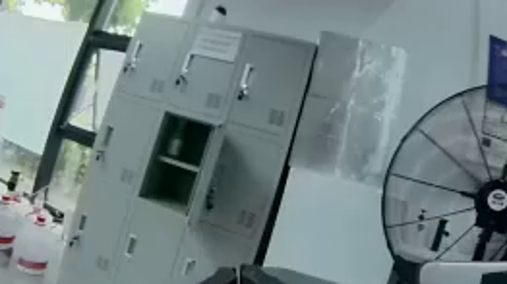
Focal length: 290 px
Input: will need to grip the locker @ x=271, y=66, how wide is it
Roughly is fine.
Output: It's about 1 foot across.
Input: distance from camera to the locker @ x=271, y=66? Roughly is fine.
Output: It's about 4 feet away.
